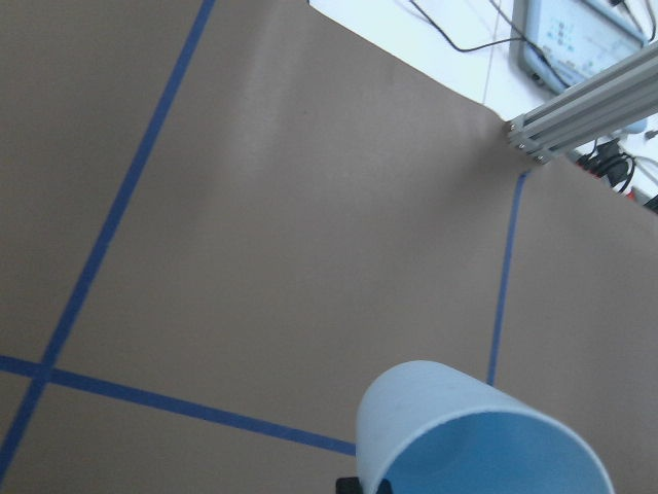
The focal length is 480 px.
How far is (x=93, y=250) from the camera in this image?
0.360 metres

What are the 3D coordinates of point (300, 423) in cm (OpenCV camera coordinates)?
(-2.4, 14.7, 40.4)

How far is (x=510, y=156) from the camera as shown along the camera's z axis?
1.889 feet

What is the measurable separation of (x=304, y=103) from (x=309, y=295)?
0.617ft

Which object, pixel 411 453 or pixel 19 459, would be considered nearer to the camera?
pixel 411 453

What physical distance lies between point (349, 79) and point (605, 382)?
1.536ft

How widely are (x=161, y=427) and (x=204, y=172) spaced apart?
0.678 ft

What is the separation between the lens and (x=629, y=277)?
2.093 ft

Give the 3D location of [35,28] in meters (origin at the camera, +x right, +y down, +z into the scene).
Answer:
(-0.231, -0.174, 0.373)

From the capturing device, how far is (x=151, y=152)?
1.291 ft

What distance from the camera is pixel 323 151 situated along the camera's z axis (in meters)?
0.465

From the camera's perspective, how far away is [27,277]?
33.8cm

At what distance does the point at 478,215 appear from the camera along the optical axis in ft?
1.765

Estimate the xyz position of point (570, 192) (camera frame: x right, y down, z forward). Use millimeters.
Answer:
(310, -73, 615)

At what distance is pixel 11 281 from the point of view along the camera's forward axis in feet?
1.094

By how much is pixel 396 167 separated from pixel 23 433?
39.1cm

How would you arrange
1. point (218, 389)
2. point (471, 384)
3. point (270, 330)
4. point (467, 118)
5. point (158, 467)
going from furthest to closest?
point (467, 118) → point (270, 330) → point (218, 389) → point (158, 467) → point (471, 384)

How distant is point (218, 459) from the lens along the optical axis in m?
0.370

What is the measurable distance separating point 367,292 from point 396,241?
6.4 cm

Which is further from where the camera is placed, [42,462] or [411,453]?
[42,462]

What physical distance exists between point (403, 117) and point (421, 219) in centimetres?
11.3

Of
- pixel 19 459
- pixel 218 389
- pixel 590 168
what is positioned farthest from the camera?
pixel 590 168

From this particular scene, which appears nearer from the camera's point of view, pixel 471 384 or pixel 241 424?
pixel 471 384
